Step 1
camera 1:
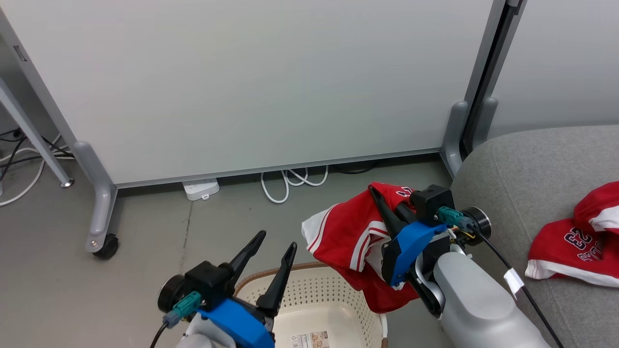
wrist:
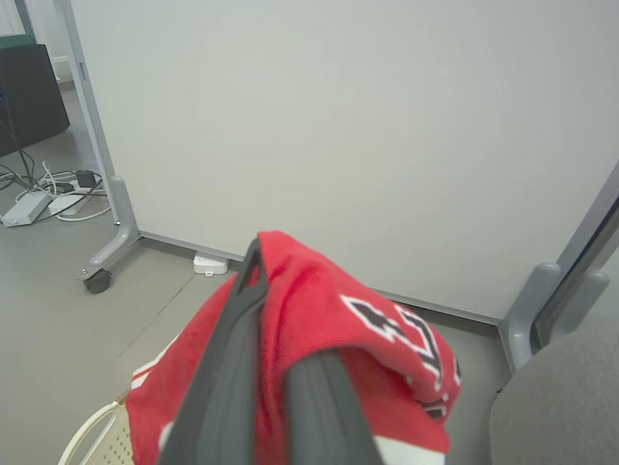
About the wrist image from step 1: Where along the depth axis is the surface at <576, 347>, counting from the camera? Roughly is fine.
approximately 374 mm
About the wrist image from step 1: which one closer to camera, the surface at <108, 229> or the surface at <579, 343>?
the surface at <579, 343>
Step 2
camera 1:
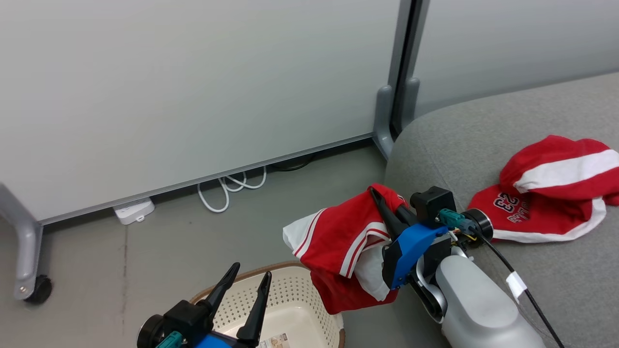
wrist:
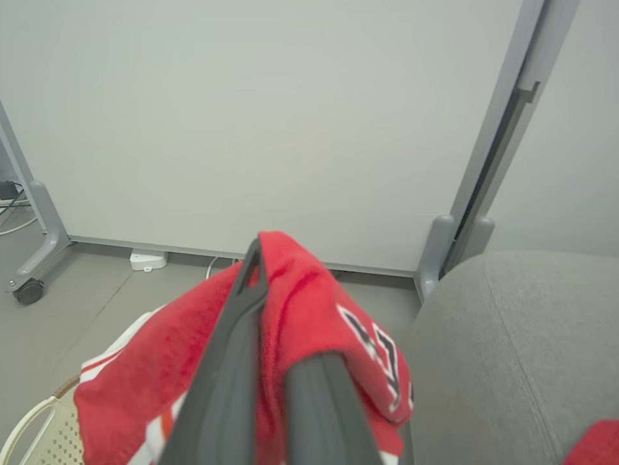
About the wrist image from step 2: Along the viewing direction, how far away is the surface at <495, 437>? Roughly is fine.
approximately 270 mm
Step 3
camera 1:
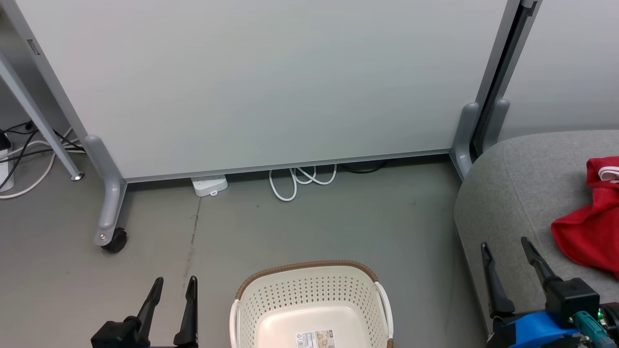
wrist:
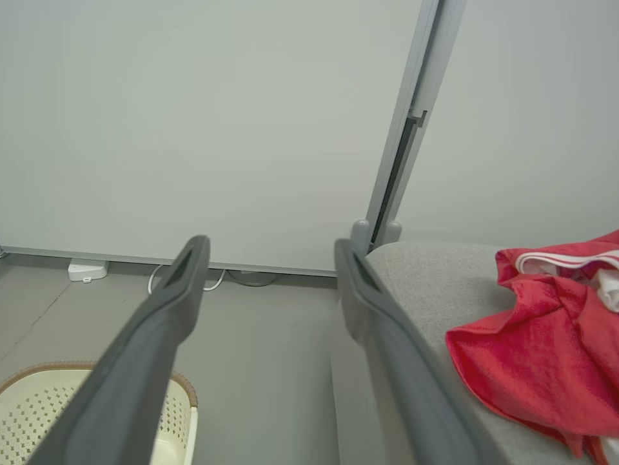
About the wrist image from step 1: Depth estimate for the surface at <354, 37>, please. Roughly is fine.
approximately 468 mm
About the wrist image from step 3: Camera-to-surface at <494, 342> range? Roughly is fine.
approximately 287 mm
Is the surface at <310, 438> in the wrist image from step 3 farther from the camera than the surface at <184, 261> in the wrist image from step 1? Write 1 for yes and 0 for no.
0
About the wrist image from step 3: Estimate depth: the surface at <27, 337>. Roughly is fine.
approximately 604 mm
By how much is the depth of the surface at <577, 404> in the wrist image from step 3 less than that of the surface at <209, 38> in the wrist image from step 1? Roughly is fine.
280 mm
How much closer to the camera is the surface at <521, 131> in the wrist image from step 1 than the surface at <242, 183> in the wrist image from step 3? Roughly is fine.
206 mm
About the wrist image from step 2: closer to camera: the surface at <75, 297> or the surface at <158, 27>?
the surface at <158, 27>
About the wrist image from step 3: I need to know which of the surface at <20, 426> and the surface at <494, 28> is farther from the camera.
the surface at <494, 28>
